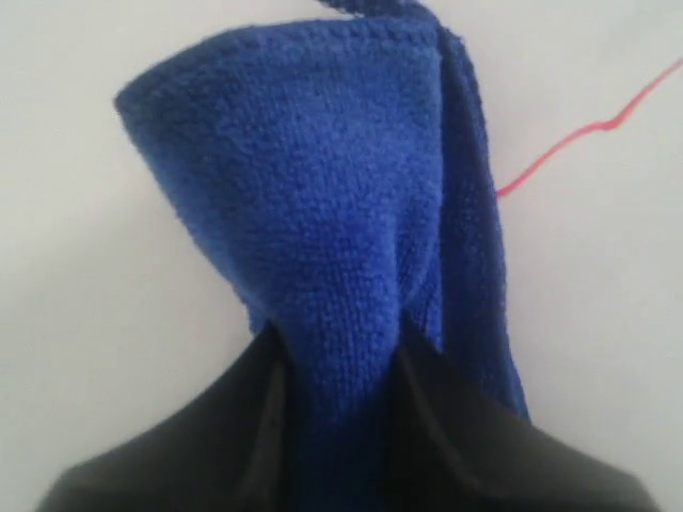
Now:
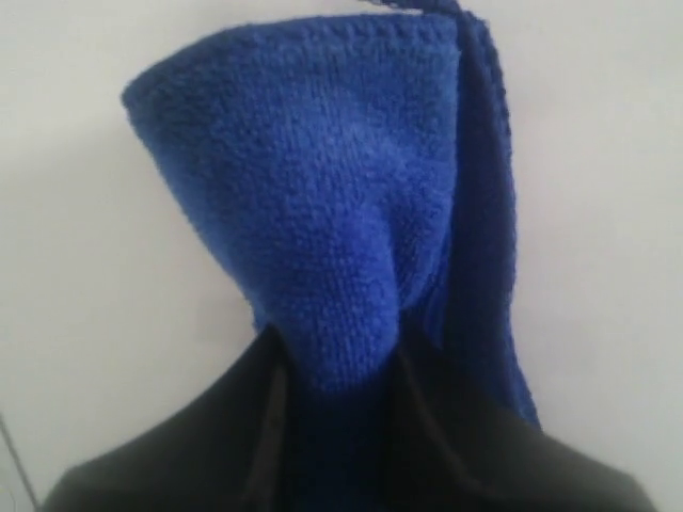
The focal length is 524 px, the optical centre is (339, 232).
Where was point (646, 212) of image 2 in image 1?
hidden
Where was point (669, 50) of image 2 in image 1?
hidden
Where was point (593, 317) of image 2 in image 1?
hidden
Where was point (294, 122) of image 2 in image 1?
moved
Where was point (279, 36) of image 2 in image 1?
moved
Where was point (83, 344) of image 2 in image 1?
out of view
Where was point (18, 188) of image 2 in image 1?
out of view
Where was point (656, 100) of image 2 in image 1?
hidden
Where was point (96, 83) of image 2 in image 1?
out of view
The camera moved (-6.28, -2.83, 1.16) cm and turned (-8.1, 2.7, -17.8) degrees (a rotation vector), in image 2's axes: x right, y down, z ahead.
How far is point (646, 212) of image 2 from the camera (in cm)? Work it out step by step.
In image 1: hidden, so can't triangulate
Estimated depth: about 12.6 cm
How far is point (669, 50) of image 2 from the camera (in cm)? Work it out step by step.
In image 1: hidden, so can't triangulate
Estimated depth: about 12.3 cm
